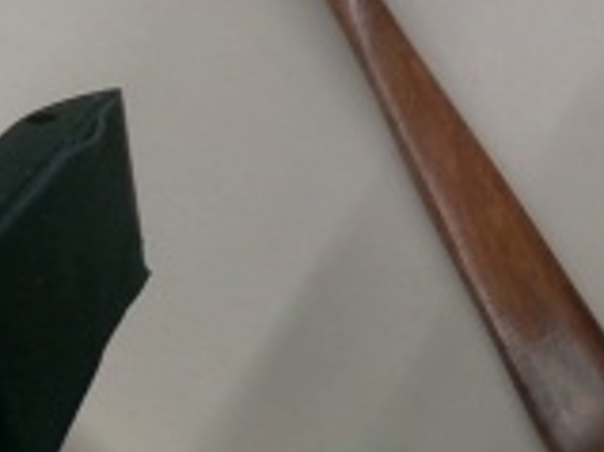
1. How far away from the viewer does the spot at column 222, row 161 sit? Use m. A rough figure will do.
0.15 m
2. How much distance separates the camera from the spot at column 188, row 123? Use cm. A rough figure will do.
15 cm
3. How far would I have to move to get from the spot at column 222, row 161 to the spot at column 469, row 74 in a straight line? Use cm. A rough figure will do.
5 cm
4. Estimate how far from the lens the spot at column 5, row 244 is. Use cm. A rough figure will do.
8 cm
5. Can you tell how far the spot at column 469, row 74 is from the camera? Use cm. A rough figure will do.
14 cm
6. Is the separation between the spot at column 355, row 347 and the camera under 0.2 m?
yes
